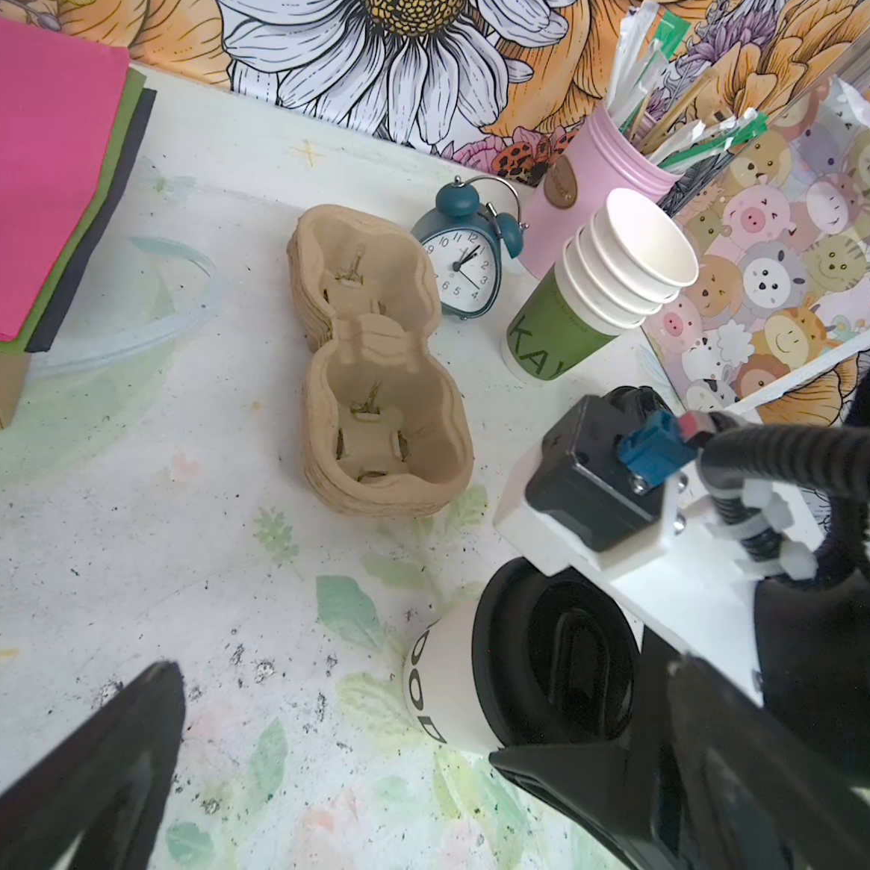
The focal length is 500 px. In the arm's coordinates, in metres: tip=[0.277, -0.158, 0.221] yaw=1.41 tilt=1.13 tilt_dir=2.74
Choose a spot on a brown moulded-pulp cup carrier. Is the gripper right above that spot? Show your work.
Brown moulded-pulp cup carrier: pixel (380, 378)
Spot straight below the gripper: (231, 747)
Offset right in the image ≈ 0.044 m
Offset up in the image ≈ 0.190 m
Image right, in the arm's axes = (cos(yaw), sin(yaw)) = (cos(1.41), sin(1.41)) = (0.160, 0.987)
Image up, in the arm's axes = (-sin(yaw), cos(yaw)) = (-0.987, 0.160)
Move = offset right × image right + offset up × image up = 0.044 × (0.160, 0.987) + 0.190 × (-0.987, 0.160) = (-0.180, 0.074) m
Target = tip + move = (0.277, -0.158) + (-0.180, 0.074) = (0.097, -0.084) m
Distance to move = √((-0.180)² + 0.074²) = 0.195 m
Lined up (within 0.02 m)? 0.195 ≥ 0.02, so no
